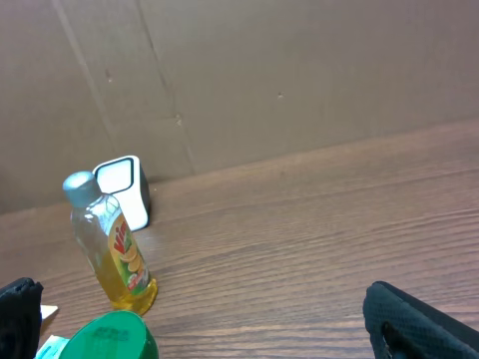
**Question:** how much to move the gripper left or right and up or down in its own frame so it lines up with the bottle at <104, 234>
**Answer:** 105 mm left, 110 mm down.

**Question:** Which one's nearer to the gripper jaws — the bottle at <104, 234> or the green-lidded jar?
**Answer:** The green-lidded jar.

